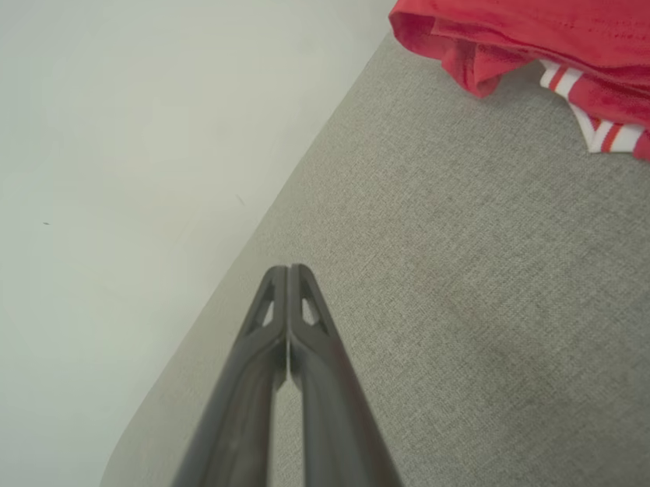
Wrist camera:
the spot at pixel (582,341) depth	14.6 cm
lens-to-spot at pixel (645,425) distance	12.2 cm
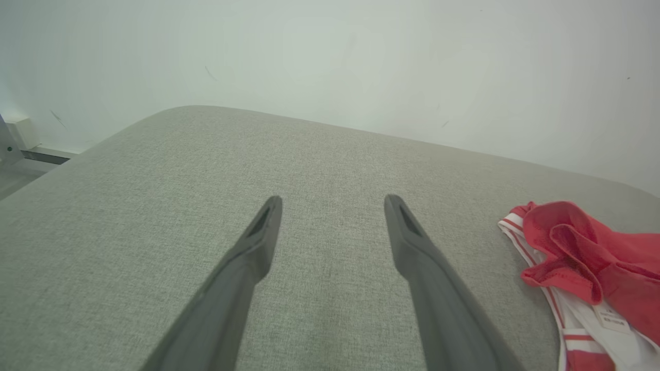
the spot at pixel (97,81) depth	59.1 cm
lens-to-spot at pixel (296,172) distance	29.1 cm
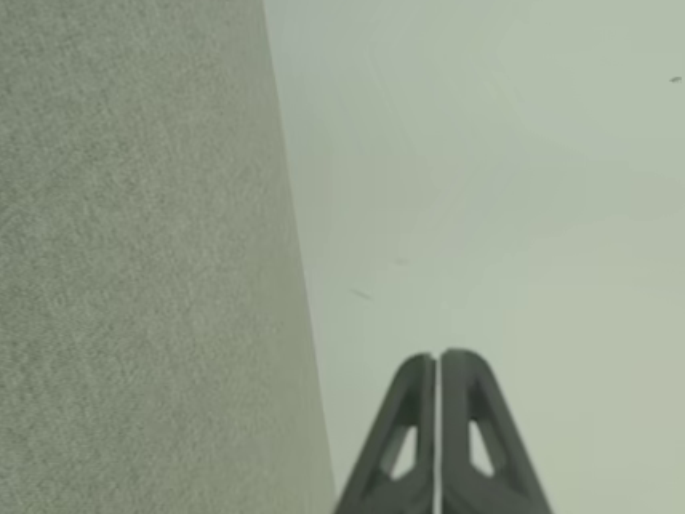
the spot at pixel (64,370) depth	23.9 cm
lens-to-spot at pixel (8,461) distance	21.2 cm
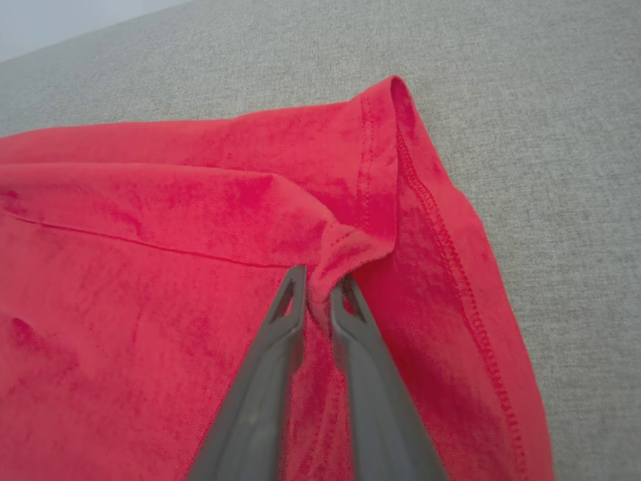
the spot at pixel (107,253) depth	15.8 cm
lens-to-spot at pixel (113,248) distance	15.8 cm
